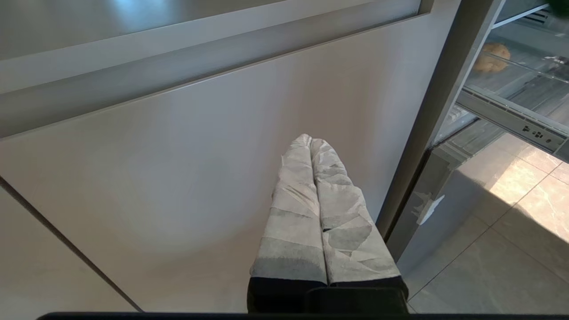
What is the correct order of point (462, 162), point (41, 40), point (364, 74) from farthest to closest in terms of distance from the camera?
point (462, 162), point (364, 74), point (41, 40)

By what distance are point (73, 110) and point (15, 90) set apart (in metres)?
0.036

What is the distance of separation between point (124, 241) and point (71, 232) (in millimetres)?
53

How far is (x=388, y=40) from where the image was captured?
35.2 centimetres

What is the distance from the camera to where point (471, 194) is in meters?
0.898

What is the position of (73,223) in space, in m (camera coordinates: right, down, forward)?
(-0.178, 0.050, 0.242)

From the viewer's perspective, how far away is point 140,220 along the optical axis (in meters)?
0.285

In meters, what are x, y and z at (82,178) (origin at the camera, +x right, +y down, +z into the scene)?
(-0.158, 0.011, 0.223)

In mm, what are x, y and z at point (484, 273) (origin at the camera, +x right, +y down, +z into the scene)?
(857, 468, 1223)

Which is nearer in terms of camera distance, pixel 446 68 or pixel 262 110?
pixel 262 110

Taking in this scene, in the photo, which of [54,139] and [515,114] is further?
[515,114]

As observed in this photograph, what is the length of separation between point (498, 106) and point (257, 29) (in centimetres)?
50.6

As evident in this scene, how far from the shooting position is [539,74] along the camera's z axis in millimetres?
707

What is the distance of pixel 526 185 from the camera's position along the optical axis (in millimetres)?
1559

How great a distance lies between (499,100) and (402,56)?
0.278 metres

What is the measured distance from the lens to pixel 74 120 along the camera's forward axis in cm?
19.6

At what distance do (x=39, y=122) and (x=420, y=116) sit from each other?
1.890ft

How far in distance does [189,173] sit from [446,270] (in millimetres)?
1317

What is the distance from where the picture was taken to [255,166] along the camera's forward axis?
342mm

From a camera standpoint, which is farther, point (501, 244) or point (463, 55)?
point (501, 244)

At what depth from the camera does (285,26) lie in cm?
25.9

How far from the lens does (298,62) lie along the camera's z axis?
29.1 cm

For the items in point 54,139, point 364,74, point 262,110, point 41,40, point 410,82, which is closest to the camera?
point 41,40
